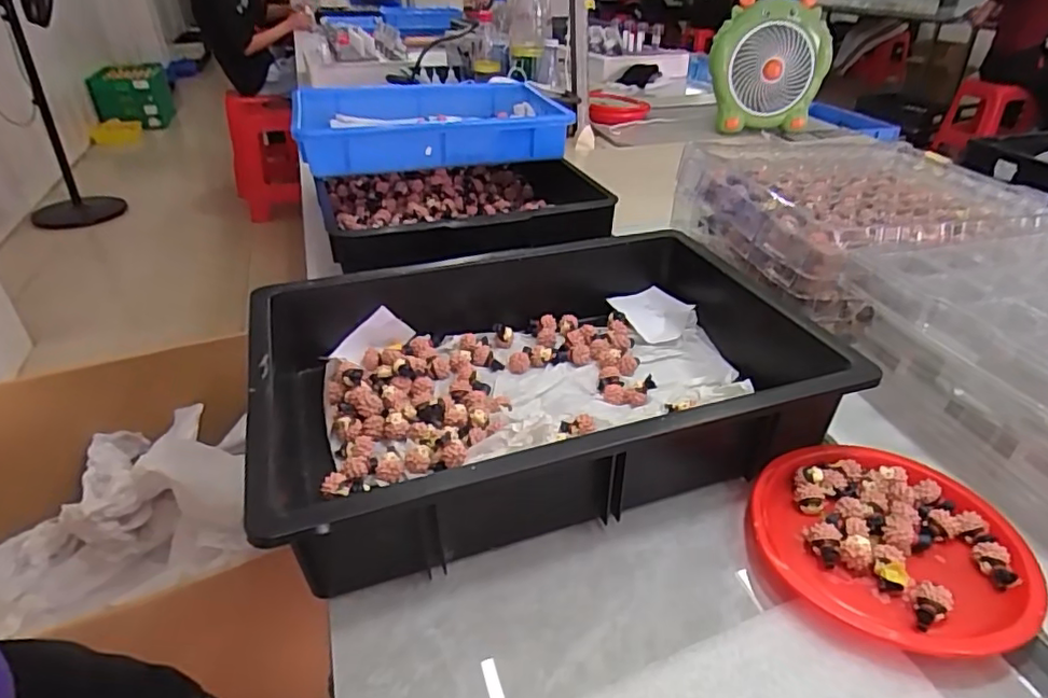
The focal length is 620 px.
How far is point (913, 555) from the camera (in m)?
0.433
